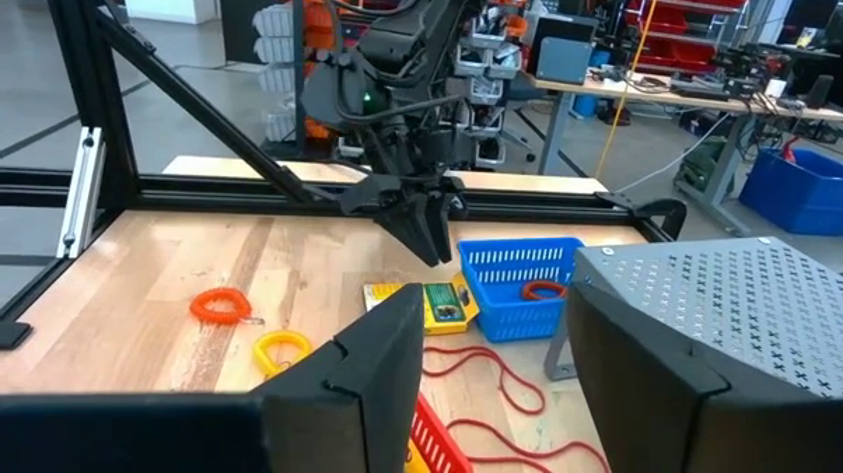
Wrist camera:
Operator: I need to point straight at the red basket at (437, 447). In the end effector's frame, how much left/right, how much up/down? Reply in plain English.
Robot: The in-plane displacement from the gripper axis to the red basket at (437, 447) amounts to 1.9 cm left and 17.6 cm down.
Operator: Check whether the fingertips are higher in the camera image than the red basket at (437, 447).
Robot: Yes.
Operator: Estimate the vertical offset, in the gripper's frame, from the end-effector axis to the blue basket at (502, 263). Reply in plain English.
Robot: The up/down move of the end effector in its own frame that lines it up with the blue basket at (502, 263) is 17.0 cm down.
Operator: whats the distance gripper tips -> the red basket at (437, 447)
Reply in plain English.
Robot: I'd put it at 21.3 cm.
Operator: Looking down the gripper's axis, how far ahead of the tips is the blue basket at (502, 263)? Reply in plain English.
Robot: 37.2 cm along the approach axis.
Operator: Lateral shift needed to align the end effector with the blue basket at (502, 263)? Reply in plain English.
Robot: Roughly 4.7 cm right for the blue basket at (502, 263).
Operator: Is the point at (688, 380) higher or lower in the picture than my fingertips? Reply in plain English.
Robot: The point at (688, 380) is lower in the picture.
